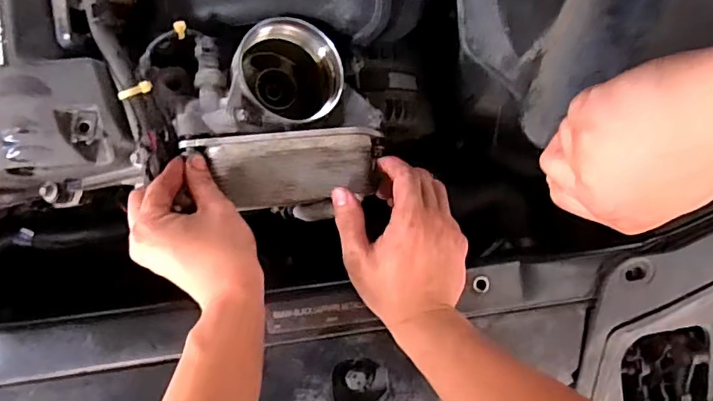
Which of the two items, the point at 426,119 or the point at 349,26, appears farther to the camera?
the point at 426,119

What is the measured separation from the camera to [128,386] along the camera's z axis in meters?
0.42

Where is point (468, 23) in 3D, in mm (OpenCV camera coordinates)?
(91, -144, 437)

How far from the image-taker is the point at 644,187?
0.28m

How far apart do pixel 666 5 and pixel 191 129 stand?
45.5 centimetres

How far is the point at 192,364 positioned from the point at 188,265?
0.222ft

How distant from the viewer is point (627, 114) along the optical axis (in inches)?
10.33

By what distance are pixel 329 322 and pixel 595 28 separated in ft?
1.19

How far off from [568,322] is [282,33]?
14.08 inches

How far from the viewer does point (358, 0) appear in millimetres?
471

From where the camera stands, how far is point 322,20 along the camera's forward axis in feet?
1.56

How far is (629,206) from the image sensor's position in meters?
0.29

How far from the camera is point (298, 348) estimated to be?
443mm

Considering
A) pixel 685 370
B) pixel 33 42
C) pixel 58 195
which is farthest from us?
pixel 685 370

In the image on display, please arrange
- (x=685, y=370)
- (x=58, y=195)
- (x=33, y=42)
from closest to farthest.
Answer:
(x=33, y=42), (x=58, y=195), (x=685, y=370)

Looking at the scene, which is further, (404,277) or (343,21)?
(343,21)

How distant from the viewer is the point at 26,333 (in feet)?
1.34

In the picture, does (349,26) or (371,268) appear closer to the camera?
(371,268)

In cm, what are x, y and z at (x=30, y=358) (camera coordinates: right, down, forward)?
(-24.7, 12.0, 40.9)

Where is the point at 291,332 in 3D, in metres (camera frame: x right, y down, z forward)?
(-0.053, 0.108, 0.440)

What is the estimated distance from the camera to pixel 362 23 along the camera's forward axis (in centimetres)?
47.9

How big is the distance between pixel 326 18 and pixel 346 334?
27.5 centimetres

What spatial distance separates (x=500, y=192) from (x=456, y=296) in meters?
0.19
